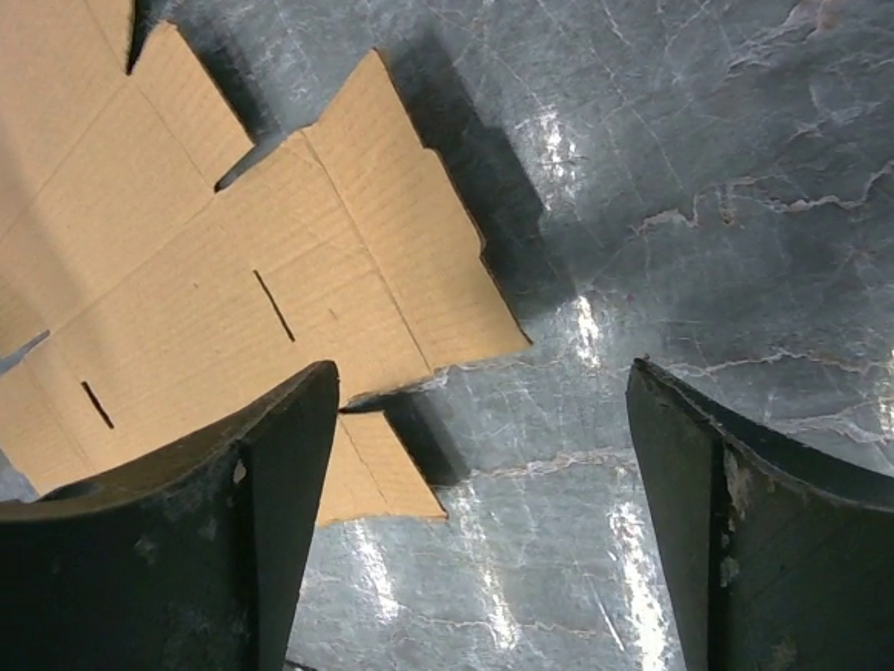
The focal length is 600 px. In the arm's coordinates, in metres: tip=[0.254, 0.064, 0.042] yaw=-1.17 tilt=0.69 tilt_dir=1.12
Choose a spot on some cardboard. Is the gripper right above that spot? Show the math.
Cardboard: pixel (182, 298)
Going straight down, the gripper lands at: (509, 350)
Error right in the picture ≈ -0.161 m
Error up in the picture ≈ -0.019 m (as if seen from straight overhead; perspective puts the point's pixel above the landing spot)
Picture right, in the arm's axes = (cos(yaw), sin(yaw)) = (cos(-1.17), sin(-1.17)) = (0.390, -0.921)
Picture up, in the arm's axes = (-sin(yaw), cos(yaw)) = (0.921, 0.390)
Move = error right × picture right + error up × picture up = -0.161 × (0.390, -0.921) + (-0.019) × (0.921, 0.390) = (-0.080, 0.141) m
Goal = tip + move = (0.254, 0.064) + (-0.080, 0.141) = (0.174, 0.205) m
Distance to move = √((-0.080)² + 0.141²) = 0.162 m
Lined up (within 0.02 m)? 0.162 ≥ 0.02, so no
